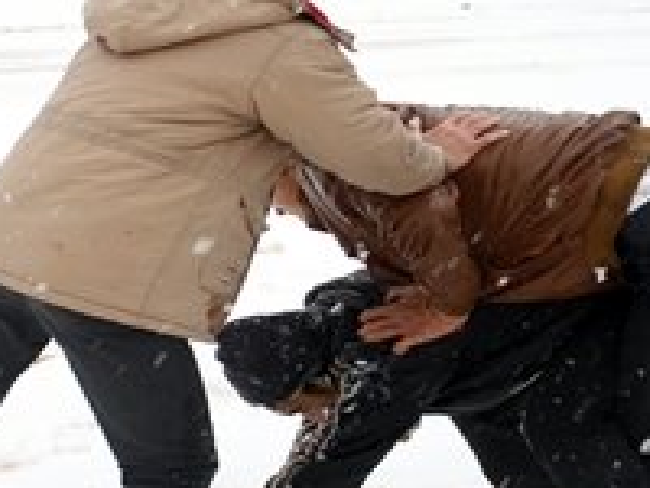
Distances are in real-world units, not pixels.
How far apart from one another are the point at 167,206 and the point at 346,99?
1.32ft

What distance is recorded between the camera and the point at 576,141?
3.55 meters

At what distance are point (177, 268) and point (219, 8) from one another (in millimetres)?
510

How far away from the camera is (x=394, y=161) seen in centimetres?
323

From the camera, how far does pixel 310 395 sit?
3.80 metres

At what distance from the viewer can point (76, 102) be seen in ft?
10.9

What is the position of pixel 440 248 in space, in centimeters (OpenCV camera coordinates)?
(23, 1, 339)

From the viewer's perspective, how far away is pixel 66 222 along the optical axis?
3211 mm

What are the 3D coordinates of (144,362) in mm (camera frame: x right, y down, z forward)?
(-357, 234, 3284)

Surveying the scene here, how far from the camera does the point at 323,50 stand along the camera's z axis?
3238 millimetres

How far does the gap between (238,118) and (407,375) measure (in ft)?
2.45

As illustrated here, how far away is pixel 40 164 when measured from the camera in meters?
3.30

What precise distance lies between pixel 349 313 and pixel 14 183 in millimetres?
870

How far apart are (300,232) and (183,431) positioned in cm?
407

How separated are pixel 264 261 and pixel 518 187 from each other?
3496mm

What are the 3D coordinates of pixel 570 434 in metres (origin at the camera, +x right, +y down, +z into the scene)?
(0.53, 0.41, 3.66)

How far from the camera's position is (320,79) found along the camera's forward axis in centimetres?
318

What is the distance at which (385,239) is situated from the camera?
11.4 ft
